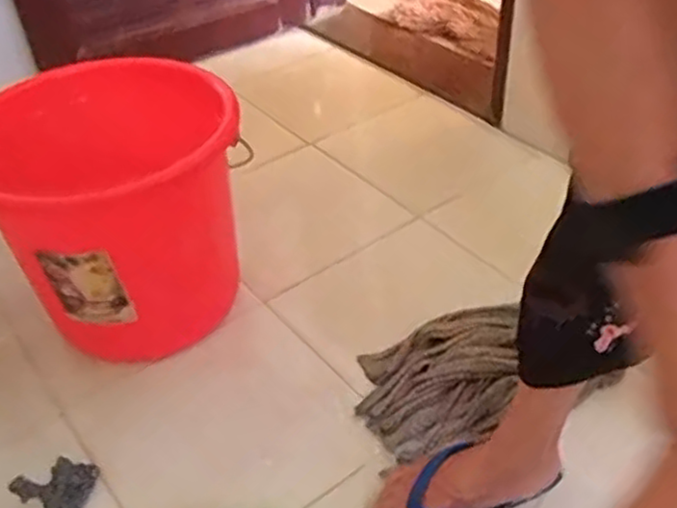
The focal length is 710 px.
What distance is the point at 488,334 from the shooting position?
0.873 meters

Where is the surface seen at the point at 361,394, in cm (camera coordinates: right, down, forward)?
(2.9, 17.9, 89.6)

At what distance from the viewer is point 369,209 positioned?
4.598ft

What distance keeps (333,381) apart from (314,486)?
157mm

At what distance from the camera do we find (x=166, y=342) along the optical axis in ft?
3.078

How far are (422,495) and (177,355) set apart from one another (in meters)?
0.386

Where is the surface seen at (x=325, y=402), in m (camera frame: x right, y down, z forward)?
(-0.017, 0.188, 0.894)

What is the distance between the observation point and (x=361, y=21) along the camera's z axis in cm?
175.6

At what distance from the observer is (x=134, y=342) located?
0.899 metres

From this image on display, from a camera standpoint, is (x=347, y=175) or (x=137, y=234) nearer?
(x=137, y=234)

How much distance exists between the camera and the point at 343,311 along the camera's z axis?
1.010m

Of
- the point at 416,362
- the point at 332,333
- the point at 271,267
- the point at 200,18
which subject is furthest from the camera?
the point at 200,18

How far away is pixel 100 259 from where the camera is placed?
0.804m

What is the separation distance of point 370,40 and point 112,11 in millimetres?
602

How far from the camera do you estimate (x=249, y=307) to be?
101.3cm

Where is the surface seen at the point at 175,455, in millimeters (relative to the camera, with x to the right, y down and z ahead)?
(-192, 240, 843)

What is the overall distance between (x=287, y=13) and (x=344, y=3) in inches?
6.55

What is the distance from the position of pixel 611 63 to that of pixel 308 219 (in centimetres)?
111.9

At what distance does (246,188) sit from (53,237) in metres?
0.583

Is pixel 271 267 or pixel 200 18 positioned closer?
pixel 271 267

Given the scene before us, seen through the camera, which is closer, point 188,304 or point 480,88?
point 188,304

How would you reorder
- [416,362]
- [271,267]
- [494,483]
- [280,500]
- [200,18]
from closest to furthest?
[494,483] < [280,500] < [416,362] < [271,267] < [200,18]

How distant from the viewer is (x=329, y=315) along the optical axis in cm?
100.6
